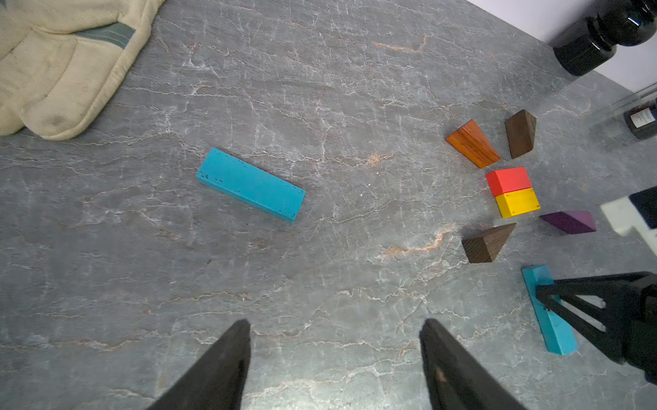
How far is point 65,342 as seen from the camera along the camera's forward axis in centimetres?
15.5

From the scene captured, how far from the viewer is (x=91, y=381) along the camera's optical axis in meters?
0.154

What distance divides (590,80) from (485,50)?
0.304 metres

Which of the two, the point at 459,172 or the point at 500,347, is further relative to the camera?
the point at 459,172

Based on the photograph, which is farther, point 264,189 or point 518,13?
point 518,13

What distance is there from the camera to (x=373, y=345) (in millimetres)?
213

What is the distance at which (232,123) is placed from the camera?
9.06 inches

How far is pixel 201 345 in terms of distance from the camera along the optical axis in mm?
176

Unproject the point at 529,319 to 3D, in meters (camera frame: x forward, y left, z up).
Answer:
(0.274, -0.236, -0.131)

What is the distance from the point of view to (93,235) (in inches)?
6.86

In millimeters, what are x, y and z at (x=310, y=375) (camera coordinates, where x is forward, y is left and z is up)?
(192, 18, -135)

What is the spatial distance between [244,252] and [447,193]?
0.794 feet

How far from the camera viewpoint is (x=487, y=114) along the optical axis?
1.168ft

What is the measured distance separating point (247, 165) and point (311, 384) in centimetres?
18.2

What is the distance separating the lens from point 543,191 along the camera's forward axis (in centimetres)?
34.8

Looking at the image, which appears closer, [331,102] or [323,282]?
[323,282]

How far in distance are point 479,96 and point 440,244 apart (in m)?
0.246

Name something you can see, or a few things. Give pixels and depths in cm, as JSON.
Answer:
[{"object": "purple wedge", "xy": [570, 222], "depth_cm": 31.7}, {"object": "orange-brown wedge", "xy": [471, 143], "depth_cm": 29.7}, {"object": "red brick", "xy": [507, 180], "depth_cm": 30.5}]
